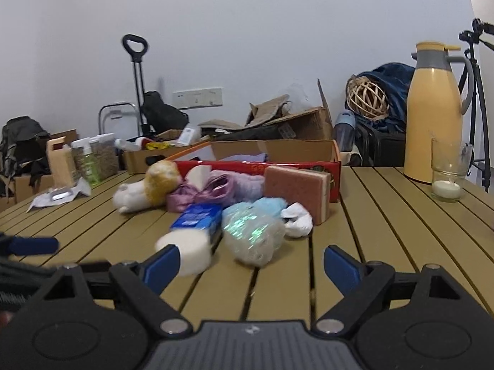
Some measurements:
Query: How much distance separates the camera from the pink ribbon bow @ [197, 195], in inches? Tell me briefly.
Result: Looking through the camera, the pink ribbon bow @ [197, 195] is about 16.0 in away.
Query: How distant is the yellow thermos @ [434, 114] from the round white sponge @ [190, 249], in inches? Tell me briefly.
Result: The distance separating the round white sponge @ [190, 249] and the yellow thermos @ [434, 114] is roughly 20.1 in.
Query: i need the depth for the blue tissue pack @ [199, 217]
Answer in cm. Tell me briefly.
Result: Along the camera's viewing axis, the blue tissue pack @ [199, 217] is 34.5 cm out.
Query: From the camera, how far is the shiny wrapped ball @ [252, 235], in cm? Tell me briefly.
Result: The camera sees the shiny wrapped ball @ [252, 235] at a depth of 26.5 cm.
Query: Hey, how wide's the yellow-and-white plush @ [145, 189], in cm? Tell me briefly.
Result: The span of the yellow-and-white plush @ [145, 189] from edge to edge is 5.6 cm.
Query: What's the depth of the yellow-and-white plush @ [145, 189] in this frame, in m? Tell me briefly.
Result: In camera coordinates, the yellow-and-white plush @ [145, 189] has a depth of 0.428 m.
